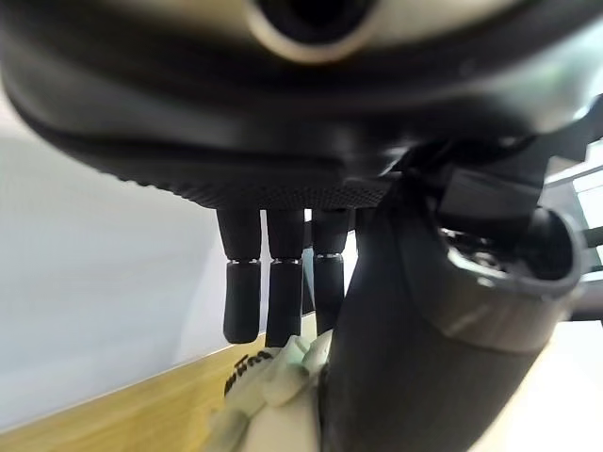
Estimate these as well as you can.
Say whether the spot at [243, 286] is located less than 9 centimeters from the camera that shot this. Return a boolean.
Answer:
false
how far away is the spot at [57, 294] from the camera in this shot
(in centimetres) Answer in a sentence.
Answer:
The z-distance from the camera to the spot at [57, 294] is 20 centimeters.
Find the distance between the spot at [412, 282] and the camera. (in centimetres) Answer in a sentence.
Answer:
In camera coordinates, the spot at [412, 282] has a depth of 5 centimeters.
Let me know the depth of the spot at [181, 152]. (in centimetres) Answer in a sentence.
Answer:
The spot at [181, 152] sits 6 centimeters from the camera.
